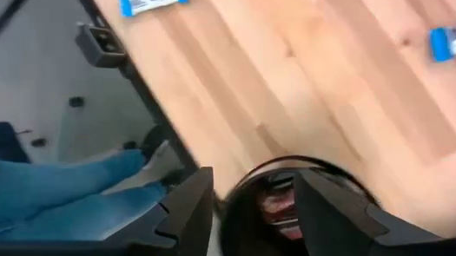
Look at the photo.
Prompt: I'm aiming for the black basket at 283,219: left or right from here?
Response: right

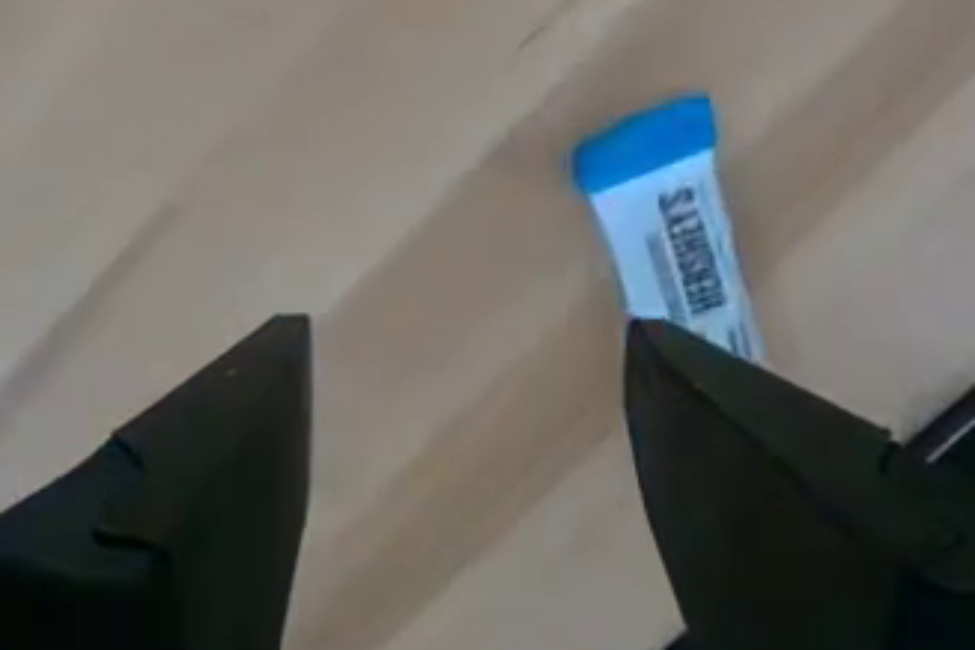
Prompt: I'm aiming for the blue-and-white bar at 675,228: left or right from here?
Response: right

